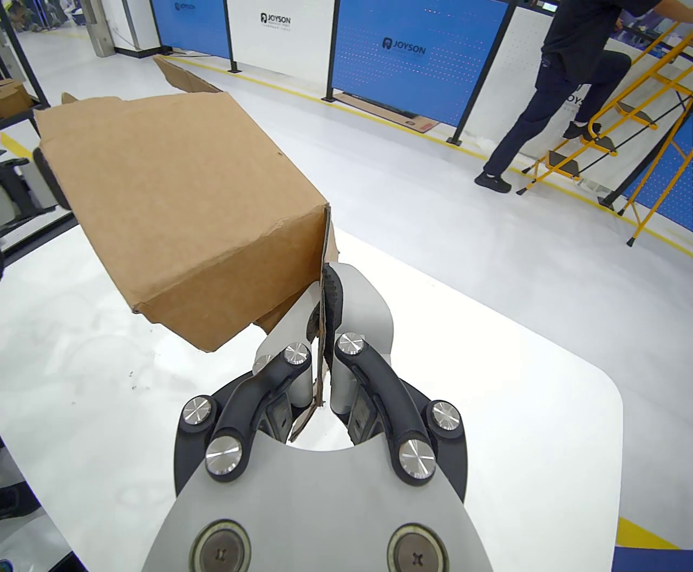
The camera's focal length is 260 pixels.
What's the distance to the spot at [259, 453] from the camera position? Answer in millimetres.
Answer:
60 millimetres.
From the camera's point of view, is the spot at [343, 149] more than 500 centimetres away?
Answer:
no
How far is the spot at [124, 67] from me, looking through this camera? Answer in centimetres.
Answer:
Roughly 272.8 centimetres.
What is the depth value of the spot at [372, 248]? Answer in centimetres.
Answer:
Around 53.0 centimetres.
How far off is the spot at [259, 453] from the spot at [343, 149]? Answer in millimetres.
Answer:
About 2351 millimetres.
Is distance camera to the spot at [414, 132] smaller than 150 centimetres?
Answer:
no
